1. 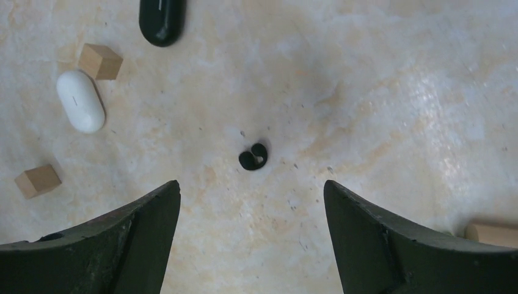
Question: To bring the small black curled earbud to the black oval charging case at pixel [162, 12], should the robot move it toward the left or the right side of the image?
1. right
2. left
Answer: 2

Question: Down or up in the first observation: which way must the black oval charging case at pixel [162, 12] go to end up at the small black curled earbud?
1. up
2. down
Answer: 2

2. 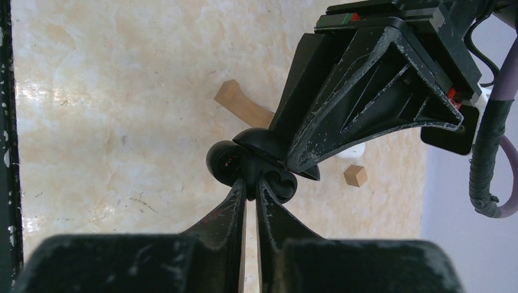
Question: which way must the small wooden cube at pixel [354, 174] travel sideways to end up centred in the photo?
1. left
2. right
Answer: 1

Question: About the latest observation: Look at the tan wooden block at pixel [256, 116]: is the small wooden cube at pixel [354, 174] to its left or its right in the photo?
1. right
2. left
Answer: 1

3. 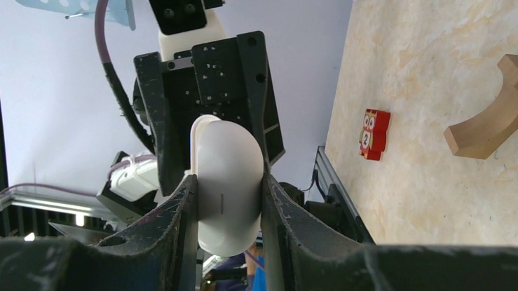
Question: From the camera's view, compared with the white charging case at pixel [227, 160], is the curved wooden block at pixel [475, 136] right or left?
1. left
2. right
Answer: 2

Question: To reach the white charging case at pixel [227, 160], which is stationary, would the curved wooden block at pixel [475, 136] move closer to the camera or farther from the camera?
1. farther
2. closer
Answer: 2

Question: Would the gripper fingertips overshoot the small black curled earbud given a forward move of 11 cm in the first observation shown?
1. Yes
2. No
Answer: 1

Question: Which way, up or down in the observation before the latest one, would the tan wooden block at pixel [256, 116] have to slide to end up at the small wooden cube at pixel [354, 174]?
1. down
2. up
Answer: 1

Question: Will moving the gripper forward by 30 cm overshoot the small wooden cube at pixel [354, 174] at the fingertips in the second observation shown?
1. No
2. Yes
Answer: 2

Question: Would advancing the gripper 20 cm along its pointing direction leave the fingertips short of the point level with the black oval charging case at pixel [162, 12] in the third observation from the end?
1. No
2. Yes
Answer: 1

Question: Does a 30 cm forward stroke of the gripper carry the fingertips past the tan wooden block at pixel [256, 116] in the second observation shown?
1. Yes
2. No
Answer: 1

